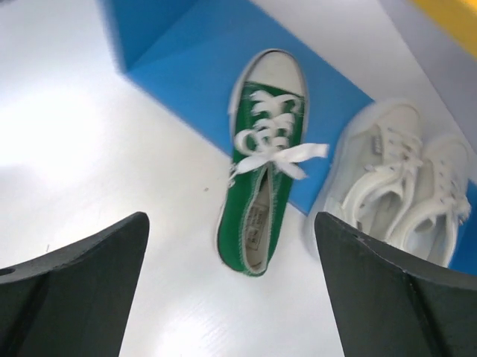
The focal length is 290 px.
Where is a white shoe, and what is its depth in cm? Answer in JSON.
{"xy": [367, 191], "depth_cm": 30.1}
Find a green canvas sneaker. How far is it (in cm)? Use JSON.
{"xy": [269, 102], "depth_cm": 31.4}
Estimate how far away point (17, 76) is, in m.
0.32
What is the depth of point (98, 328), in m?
0.09
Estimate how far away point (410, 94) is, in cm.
45.0
